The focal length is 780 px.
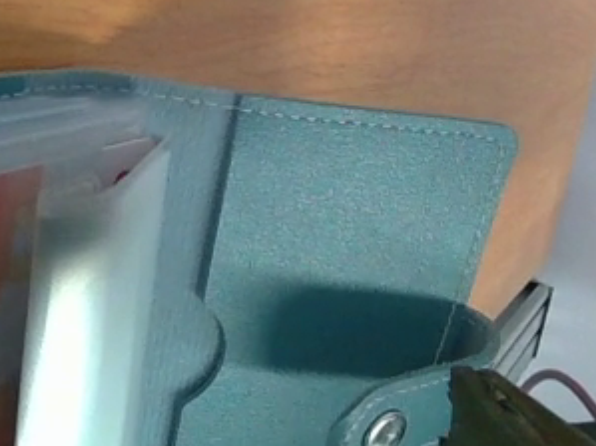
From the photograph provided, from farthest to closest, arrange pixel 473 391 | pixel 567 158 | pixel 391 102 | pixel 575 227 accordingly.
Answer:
pixel 575 227 → pixel 567 158 → pixel 391 102 → pixel 473 391

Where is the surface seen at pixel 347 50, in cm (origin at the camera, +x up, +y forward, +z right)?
(4.9, 22.1, 1.4)

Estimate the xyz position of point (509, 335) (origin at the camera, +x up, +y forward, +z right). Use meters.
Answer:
(-0.083, 0.628, 0.158)

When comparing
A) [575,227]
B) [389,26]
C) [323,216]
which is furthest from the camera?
[575,227]

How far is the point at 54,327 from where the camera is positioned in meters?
0.107

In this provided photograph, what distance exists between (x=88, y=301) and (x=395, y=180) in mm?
66

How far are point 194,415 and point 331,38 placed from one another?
0.348 ft

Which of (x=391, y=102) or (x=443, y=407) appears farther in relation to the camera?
(x=391, y=102)

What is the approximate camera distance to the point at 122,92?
0.127 m

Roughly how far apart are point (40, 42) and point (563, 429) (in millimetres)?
88

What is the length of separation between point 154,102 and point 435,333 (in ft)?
0.257

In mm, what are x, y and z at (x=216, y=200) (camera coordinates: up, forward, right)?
(4, 139, -15)

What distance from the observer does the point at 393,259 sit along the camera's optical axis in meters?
0.158

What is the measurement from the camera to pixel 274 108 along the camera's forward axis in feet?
0.445

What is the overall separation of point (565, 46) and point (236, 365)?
1.390 ft

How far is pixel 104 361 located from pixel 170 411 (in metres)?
0.043

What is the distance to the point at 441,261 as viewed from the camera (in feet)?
0.533

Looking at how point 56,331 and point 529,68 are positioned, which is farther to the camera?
point 529,68

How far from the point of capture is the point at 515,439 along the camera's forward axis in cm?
8.5

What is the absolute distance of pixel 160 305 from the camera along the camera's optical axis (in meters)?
0.143

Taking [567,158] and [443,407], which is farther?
[567,158]

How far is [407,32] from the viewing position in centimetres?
25.7

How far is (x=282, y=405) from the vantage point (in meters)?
0.163
